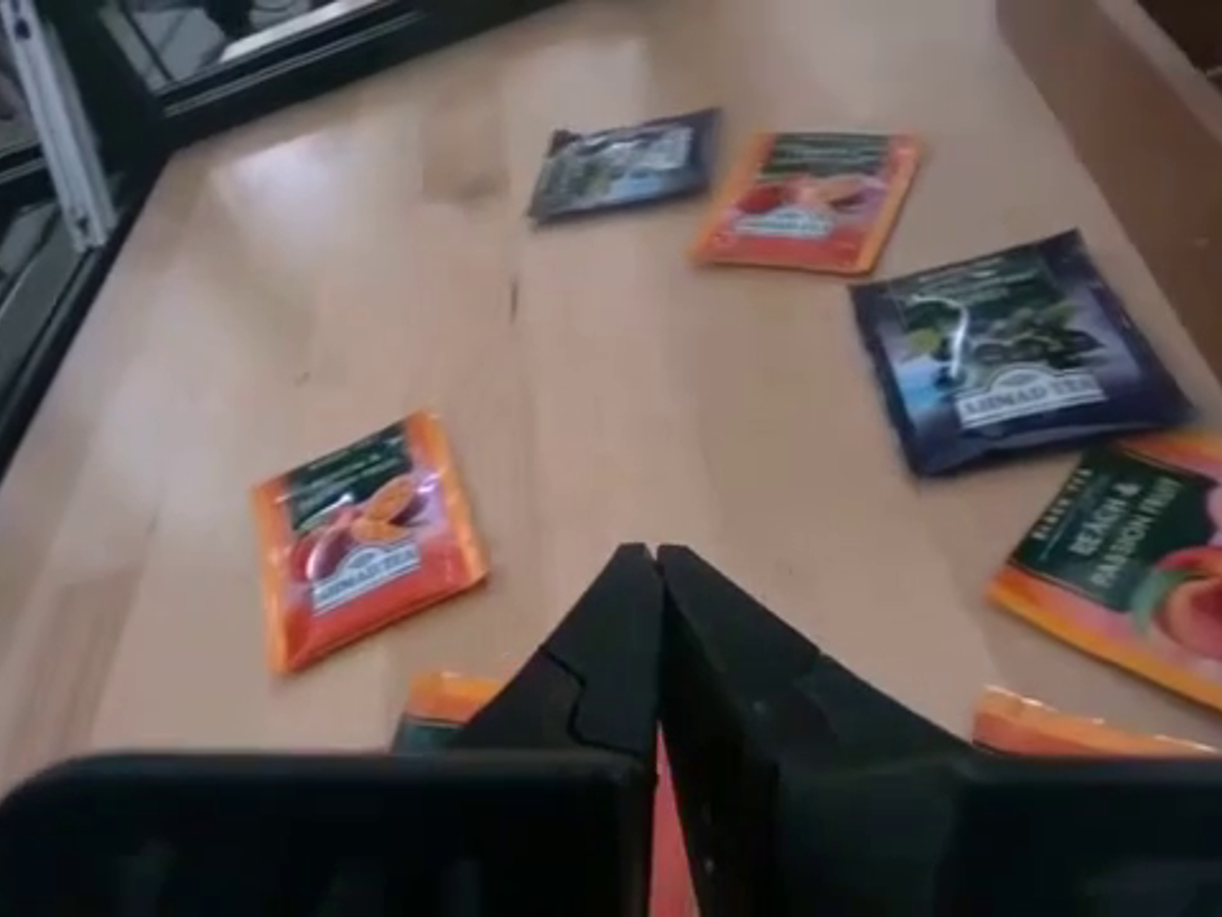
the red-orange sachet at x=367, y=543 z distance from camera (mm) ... 244
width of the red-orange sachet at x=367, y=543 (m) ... 0.065
